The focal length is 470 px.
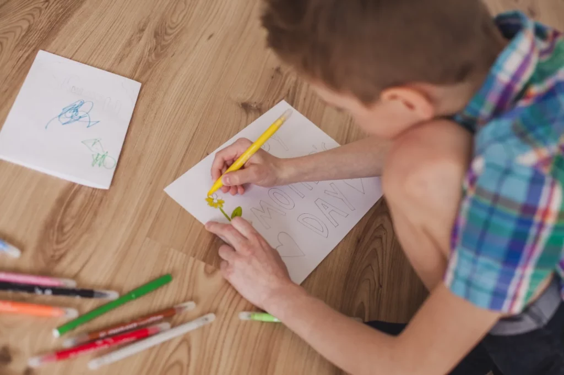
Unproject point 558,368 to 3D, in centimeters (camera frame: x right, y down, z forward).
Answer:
(32, 21, 54)

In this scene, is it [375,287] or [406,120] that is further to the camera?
[375,287]

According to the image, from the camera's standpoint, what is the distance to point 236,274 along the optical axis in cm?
61

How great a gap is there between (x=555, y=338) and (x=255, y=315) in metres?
0.35

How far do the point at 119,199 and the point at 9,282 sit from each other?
165 millimetres

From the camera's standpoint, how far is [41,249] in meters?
0.58

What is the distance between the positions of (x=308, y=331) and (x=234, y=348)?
0.09 meters

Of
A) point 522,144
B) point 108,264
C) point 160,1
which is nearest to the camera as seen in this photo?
point 522,144

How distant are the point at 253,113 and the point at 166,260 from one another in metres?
0.29

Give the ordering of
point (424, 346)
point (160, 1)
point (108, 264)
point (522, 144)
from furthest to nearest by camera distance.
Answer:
point (160, 1) > point (108, 264) > point (424, 346) > point (522, 144)

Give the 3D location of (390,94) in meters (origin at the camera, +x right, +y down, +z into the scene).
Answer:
(0.10, -0.09, 0.45)

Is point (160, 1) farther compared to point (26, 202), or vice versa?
point (160, 1)

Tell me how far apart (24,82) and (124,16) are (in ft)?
0.69

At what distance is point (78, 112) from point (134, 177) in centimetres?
14

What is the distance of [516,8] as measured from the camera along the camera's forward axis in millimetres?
1118

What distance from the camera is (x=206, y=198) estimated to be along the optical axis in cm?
67

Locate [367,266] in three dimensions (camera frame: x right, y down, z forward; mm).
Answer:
(121, 113, 668)

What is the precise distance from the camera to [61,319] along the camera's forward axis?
54 cm

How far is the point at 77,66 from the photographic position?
730 millimetres

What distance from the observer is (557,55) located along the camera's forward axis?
1.51ft

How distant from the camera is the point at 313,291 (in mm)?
633

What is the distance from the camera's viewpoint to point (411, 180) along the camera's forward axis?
19.1 inches
